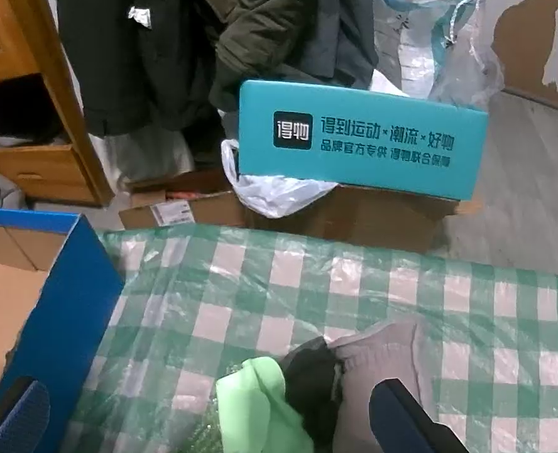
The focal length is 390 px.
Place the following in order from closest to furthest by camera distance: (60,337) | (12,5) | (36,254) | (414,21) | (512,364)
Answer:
1. (60,337)
2. (512,364)
3. (36,254)
4. (414,21)
5. (12,5)

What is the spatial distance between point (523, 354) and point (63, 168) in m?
0.968

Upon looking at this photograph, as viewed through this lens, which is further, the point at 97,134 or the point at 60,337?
the point at 97,134

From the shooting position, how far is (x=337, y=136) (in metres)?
0.504

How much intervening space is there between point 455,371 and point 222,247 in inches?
10.43

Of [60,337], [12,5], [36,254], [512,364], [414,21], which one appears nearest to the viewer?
[60,337]

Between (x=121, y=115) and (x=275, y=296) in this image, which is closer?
(x=275, y=296)

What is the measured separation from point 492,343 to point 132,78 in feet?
1.968

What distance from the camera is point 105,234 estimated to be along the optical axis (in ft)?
1.356

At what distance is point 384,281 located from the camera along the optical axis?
0.374m

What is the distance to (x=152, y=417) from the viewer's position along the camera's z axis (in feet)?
0.918

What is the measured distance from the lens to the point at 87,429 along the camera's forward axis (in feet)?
0.894

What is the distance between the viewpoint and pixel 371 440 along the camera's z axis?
0.820 ft

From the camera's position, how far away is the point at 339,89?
47.2 centimetres

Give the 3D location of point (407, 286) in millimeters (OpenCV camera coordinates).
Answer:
(130, 56, 371)

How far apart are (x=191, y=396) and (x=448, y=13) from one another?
20.63 inches

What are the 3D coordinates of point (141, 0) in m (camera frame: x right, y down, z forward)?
(-0.187, -0.349, 0.488)

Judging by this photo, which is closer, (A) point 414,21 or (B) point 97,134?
(A) point 414,21

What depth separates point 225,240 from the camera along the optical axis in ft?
1.304

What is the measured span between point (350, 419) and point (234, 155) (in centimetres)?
40.5

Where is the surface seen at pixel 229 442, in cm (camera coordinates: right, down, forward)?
(-3.4, 16.4, 26.2)

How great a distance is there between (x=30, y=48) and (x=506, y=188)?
123.7 cm

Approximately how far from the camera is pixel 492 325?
345 mm
